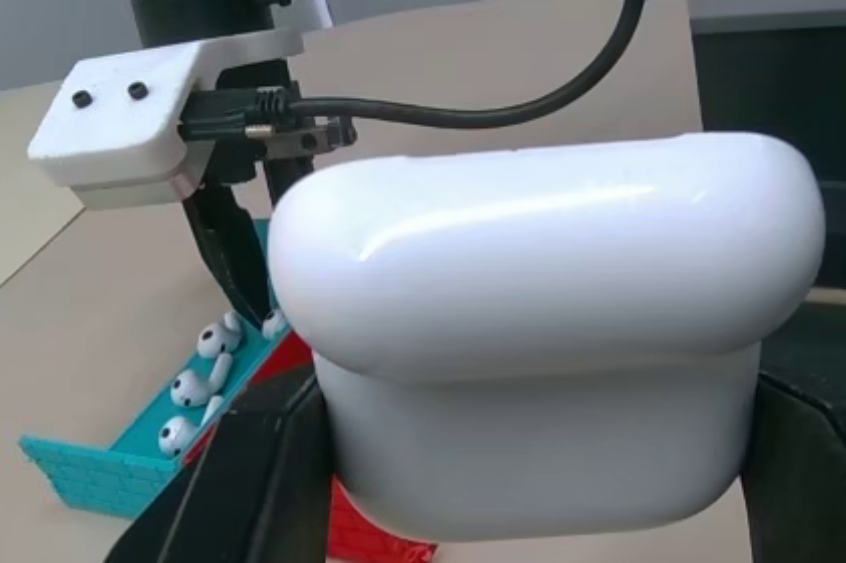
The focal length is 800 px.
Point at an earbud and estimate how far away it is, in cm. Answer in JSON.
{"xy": [189, 391], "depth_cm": 29.4}
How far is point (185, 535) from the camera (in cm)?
6.6
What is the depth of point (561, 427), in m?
0.086
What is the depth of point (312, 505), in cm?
8.4
